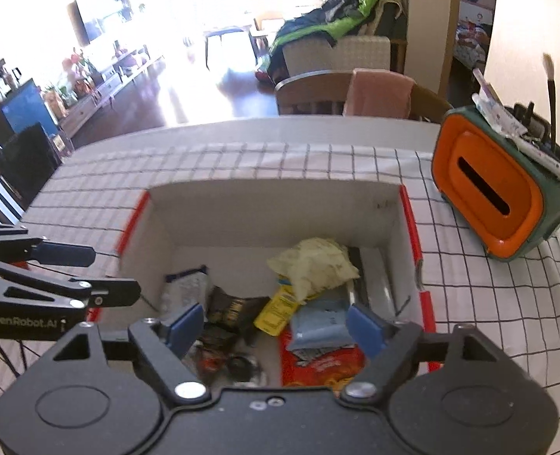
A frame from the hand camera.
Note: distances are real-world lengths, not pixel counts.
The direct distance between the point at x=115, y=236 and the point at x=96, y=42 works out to 3424 millimetres.
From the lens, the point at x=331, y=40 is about 1390 millimetres away.
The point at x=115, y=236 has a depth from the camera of 395 millimetres.
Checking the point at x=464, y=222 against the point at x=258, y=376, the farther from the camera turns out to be the point at x=464, y=222.
